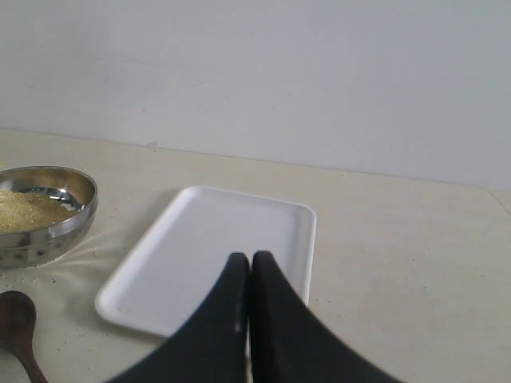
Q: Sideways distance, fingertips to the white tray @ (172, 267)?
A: Left by 8.5 centimeters
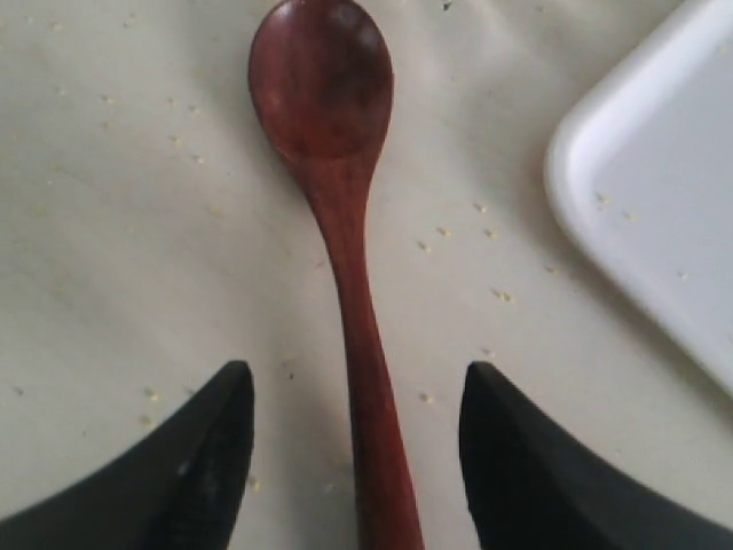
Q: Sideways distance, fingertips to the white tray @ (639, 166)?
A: Right by 8.9 centimeters
